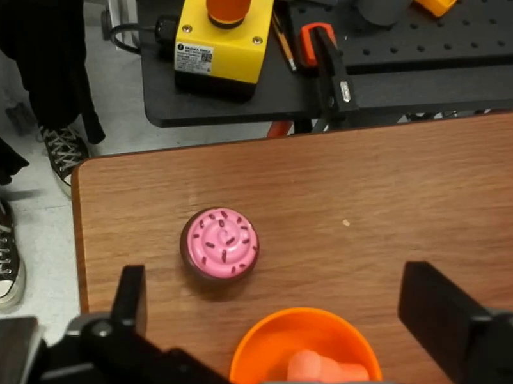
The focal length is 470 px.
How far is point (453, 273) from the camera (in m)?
0.328
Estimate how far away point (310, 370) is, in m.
0.267
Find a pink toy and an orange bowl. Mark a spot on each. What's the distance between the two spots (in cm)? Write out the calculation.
Pink toy: at (218, 238), depth ≈ 27.9 cm
Orange bowl: at (297, 330), depth ≈ 30.3 cm
Gap in the image plane ≈ 8.0 cm
Depth gap = 30.3 - 27.9 = 2.4 cm
Distance = √(gap in the image plane² + depth gap²) = √(8.0² + 2.4²) = 8.4 cm
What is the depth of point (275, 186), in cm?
34.3
